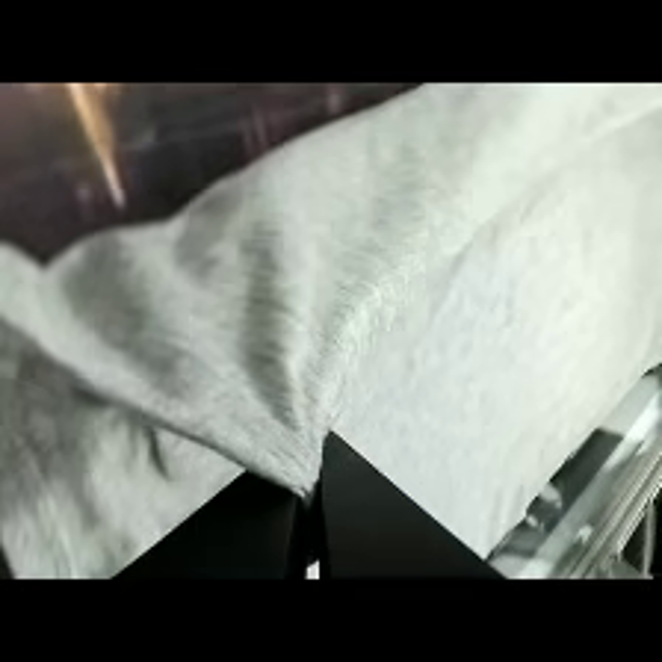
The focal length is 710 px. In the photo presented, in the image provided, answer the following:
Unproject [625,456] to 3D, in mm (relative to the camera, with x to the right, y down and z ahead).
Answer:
(312, 113, 700)

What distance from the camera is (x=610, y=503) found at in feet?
2.310

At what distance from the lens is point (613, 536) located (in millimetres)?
696

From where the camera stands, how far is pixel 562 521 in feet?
1.998

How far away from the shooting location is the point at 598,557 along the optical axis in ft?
2.210

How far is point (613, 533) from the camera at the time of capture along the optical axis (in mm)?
699

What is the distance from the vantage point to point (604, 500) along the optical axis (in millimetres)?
685

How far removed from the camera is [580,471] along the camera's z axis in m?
0.632

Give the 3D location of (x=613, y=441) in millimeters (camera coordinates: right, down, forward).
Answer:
(288, 94, 670)

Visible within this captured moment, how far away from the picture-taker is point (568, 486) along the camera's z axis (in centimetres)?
61.9

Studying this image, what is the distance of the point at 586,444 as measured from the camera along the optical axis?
2.097ft
